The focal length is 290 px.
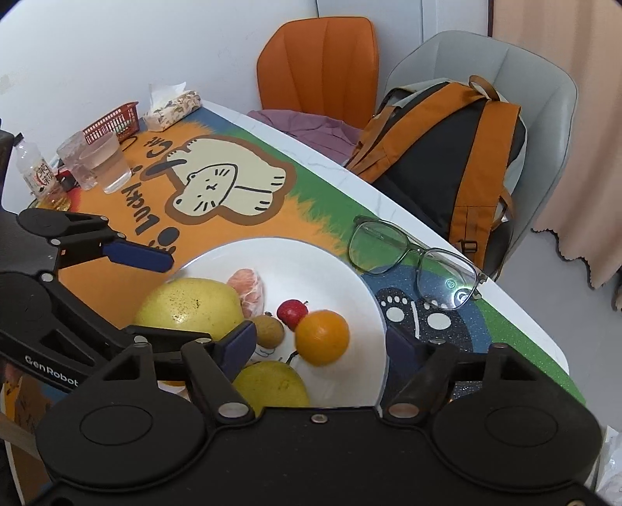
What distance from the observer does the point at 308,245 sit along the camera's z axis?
0.242m

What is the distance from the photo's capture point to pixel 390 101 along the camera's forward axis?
1.932 feet

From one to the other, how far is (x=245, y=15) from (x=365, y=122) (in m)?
0.607

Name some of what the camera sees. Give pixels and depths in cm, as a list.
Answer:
- orange [322, 337]: 18.6 cm
- yellow-green pear-like fruit [272, 383]: 15.8 cm

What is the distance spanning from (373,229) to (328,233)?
0.049m

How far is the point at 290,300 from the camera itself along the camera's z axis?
0.744ft

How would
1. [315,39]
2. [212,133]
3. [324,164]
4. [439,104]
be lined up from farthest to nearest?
[315,39], [212,133], [439,104], [324,164]

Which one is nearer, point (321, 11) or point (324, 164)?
point (324, 164)

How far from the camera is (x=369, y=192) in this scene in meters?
0.342

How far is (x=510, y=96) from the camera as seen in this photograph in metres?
0.415

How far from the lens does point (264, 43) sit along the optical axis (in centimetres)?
86.2

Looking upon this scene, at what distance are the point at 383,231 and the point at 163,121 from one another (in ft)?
2.010

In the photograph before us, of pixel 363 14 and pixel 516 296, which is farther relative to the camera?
pixel 516 296

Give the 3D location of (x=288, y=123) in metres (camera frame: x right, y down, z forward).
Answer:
(-0.115, -0.496, 0.995)

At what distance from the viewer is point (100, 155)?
390 millimetres

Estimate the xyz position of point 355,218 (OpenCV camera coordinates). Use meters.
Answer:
(0.036, -0.039, 0.291)

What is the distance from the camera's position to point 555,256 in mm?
1062

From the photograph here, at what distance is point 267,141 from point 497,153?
0.383 metres
